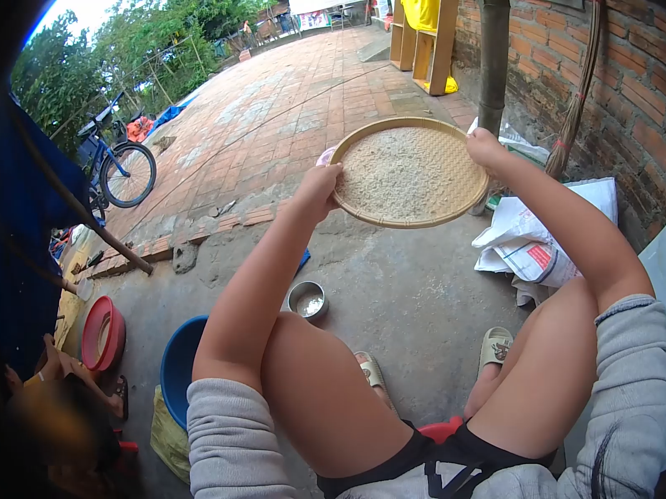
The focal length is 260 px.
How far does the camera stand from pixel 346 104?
5.312ft

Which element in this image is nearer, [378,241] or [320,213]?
[320,213]

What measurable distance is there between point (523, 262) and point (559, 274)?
126 mm

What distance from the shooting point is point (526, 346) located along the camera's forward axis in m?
0.278

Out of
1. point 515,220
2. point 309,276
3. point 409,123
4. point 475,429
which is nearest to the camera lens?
point 475,429

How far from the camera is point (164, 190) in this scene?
1672 mm

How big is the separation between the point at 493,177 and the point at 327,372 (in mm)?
356

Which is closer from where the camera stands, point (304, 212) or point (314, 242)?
point (304, 212)

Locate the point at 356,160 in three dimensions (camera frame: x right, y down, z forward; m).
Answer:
(0.041, -0.159, 0.440)

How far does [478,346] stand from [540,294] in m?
0.250

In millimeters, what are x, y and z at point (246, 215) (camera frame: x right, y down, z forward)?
(-387, -151, 1091)

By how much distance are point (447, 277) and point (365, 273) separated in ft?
0.918

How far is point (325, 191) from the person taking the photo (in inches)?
14.58

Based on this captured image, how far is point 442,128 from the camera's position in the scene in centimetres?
42.6

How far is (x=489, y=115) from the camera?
1.651ft

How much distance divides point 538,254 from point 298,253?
0.619 metres

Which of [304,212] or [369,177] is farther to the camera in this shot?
[369,177]

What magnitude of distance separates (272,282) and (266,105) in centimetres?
225.5

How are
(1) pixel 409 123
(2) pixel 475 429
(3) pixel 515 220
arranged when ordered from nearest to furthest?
(2) pixel 475 429
(1) pixel 409 123
(3) pixel 515 220

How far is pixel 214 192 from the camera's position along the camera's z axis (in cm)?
140.9

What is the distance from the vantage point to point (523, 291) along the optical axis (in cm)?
60.7

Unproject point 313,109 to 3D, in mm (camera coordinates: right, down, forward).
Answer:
(-167, -1024, 1686)

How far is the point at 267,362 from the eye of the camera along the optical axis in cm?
28.3
